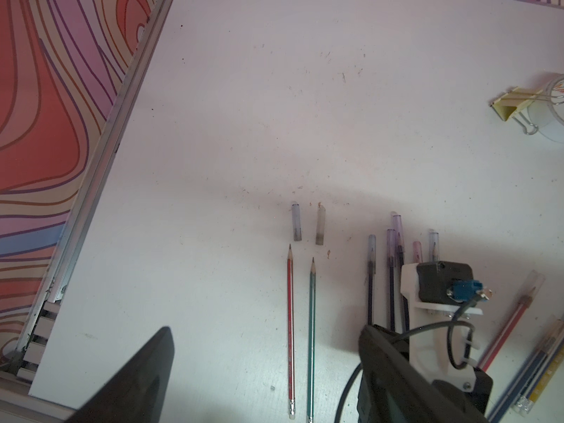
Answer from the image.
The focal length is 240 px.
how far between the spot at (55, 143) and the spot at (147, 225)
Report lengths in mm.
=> ~171 mm
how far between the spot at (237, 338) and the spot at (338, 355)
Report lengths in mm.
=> ~126 mm
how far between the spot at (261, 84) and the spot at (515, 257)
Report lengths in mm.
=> ~421 mm
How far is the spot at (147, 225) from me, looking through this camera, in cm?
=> ~31.3 cm
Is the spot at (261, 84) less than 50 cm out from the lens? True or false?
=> True
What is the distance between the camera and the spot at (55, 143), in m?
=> ~0.309 m
